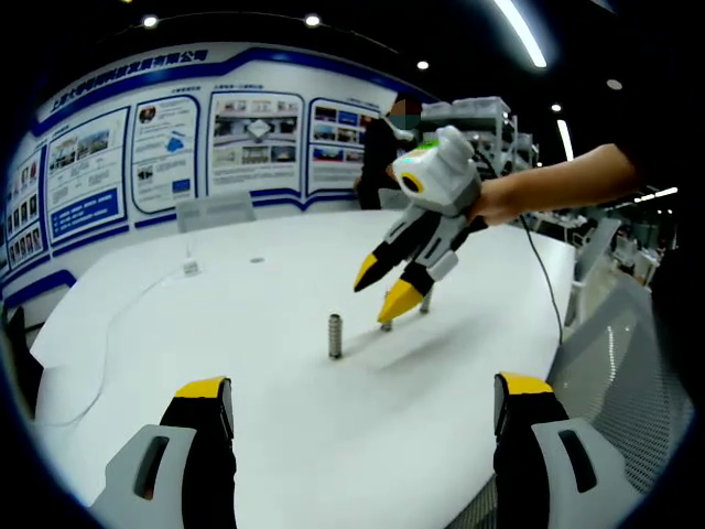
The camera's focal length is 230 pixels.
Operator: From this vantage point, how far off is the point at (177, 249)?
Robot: Around 619 mm
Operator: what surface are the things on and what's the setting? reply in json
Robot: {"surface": "white table", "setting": "indoor room with posters on the wall and ceiling lights"}
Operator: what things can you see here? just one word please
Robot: springs
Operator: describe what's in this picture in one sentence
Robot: someone's arm holds a white gripper with yellow-tipped fingers over a white table with a few small metal springs standing on it, with blue and white posters on the wall behind.
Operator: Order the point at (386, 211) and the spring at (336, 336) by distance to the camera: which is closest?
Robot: The spring at (336, 336)
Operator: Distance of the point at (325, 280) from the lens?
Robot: Around 461 mm
